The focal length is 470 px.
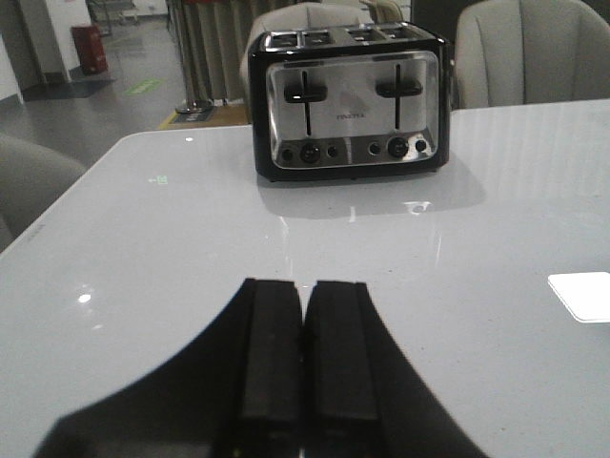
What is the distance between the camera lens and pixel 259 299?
0.11 metres

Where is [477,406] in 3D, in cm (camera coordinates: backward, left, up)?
(-30.4, -11.0, -12.8)

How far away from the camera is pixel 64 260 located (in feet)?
1.65

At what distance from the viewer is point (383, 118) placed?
0.60 metres

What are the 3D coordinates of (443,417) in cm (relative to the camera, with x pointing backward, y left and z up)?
(-7.2, -2.1, -3.2)

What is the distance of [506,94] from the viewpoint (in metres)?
1.32

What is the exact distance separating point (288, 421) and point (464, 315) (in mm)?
343

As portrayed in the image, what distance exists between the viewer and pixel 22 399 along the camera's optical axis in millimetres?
333

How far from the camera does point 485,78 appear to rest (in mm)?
1283

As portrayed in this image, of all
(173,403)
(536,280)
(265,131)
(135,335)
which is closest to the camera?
(173,403)

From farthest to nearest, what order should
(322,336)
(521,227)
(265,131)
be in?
(265,131), (521,227), (322,336)

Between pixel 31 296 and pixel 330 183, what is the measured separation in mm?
369

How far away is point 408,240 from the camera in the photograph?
0.49 metres

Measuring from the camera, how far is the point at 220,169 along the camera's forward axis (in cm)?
71.2

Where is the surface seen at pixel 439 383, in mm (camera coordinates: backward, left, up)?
(-323, -92, -120)

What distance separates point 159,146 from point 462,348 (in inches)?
25.34

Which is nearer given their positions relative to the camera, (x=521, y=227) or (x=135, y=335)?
(x=135, y=335)

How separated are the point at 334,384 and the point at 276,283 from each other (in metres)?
0.04

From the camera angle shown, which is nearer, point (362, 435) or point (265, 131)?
point (362, 435)

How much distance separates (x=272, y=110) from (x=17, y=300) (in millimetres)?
345

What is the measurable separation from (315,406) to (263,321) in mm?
27

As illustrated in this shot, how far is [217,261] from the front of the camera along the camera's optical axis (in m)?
0.48
